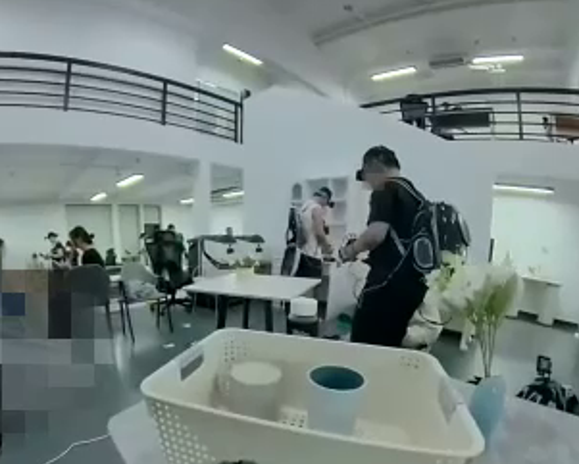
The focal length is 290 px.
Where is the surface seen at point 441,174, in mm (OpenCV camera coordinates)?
(1754, -728, 3388)

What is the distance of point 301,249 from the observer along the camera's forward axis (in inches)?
134.67

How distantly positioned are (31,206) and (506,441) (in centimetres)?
616.5

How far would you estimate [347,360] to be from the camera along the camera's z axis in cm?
43.9

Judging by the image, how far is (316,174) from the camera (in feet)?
13.988

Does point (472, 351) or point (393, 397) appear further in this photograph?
point (472, 351)

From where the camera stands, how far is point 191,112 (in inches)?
187.56

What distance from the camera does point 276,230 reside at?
14.970ft

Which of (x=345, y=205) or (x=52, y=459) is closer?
(x=52, y=459)

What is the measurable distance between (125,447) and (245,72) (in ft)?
20.711

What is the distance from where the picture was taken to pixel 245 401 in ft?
1.217

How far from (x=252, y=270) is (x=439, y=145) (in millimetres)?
2813

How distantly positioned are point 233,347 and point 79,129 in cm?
434.8

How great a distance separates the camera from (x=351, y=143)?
4035 mm

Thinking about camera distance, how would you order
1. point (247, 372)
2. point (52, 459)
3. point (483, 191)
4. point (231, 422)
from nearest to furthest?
point (231, 422)
point (247, 372)
point (52, 459)
point (483, 191)

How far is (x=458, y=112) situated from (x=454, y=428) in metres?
5.330

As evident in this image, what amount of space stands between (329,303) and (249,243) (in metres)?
1.568

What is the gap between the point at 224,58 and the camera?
5.282 metres

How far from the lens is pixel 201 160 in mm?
4766

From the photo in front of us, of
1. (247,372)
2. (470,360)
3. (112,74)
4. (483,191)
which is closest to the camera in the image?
(247,372)

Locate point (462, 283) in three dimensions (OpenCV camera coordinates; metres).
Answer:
(0.276, 0.068, 0.435)

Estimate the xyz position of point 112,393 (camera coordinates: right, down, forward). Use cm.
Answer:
(-122.1, 105.7, 154.5)

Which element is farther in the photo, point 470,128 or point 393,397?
point 470,128
